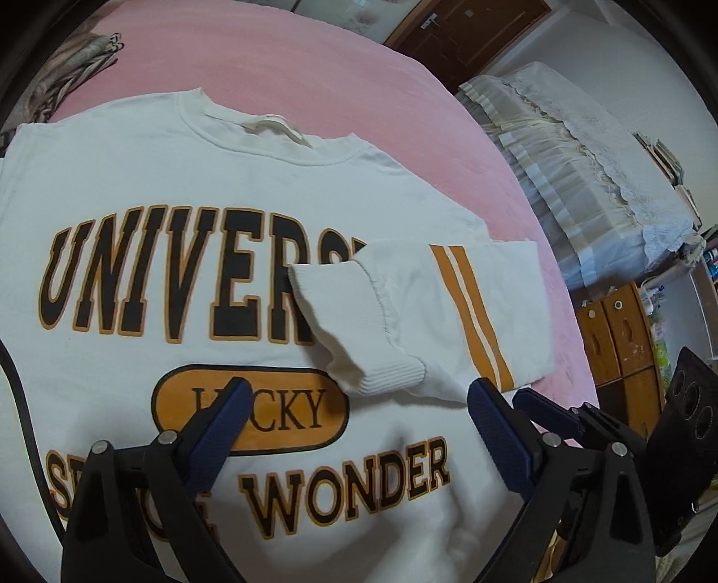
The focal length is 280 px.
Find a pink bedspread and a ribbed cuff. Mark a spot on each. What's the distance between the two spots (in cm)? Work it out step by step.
Pink bedspread: pixel (315, 84), depth ≈ 29.9 cm
Ribbed cuff: pixel (340, 306), depth ≈ 15.3 cm
Offset in the image plane ≈ 32.0 cm
Depth offset = 29.9 − 15.3 = 14.6 cm
Straight-line distance = √(offset in the image plane² + depth offset²) = √(32.0² + 14.6²) = 35.2 cm
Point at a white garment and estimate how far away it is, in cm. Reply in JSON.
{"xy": [417, 318], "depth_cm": 18.8}
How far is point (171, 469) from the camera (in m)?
0.049
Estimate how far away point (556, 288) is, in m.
0.425
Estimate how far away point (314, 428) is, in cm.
12.6
